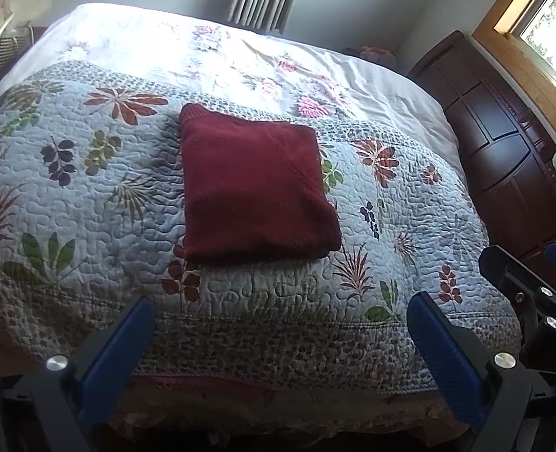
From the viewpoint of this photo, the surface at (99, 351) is 76 mm away.
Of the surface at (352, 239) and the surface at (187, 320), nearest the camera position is the surface at (187, 320).
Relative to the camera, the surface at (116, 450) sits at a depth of 666 mm.
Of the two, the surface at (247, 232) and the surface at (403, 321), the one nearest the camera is the surface at (247, 232).
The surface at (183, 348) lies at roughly 460 mm from the camera.
